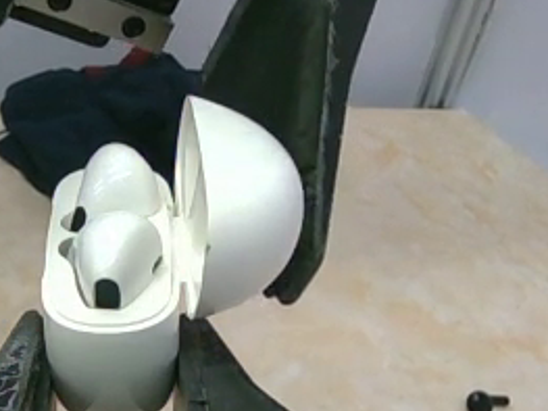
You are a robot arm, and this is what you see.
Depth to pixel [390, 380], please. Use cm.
Around 51 centimeters.
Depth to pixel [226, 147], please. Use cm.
Around 12 centimeters.
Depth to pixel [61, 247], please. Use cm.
Around 12 centimeters.
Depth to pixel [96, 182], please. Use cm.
Around 13 centimeters.
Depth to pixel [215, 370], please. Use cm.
Around 12 centimeters.
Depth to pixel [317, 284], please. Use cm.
Around 58 centimeters.
